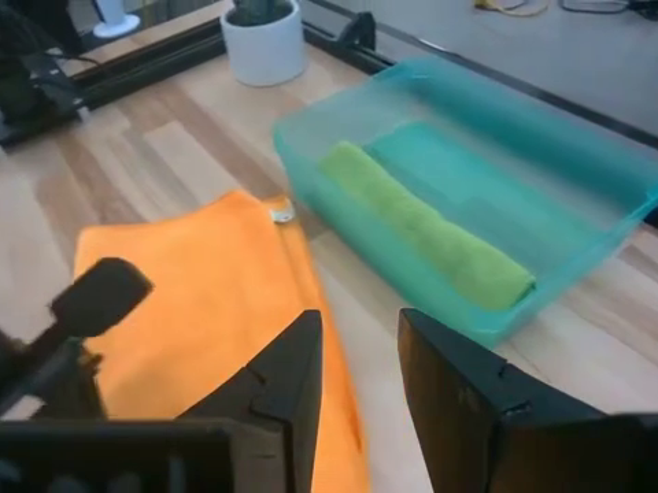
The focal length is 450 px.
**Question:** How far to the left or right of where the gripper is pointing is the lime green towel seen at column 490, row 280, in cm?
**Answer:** Best guess: 9.9 cm right.

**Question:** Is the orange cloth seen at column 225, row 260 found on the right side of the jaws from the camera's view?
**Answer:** No.

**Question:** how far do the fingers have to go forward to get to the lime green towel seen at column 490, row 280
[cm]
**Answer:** The lime green towel seen at column 490, row 280: 16.1 cm.

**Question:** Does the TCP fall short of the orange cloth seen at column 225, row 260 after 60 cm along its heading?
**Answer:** No.

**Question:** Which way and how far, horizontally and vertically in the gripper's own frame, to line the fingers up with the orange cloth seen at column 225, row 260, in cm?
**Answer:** Go 8.9 cm left and 8.7 cm down.

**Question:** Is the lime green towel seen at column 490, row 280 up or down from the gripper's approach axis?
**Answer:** You'd move down.

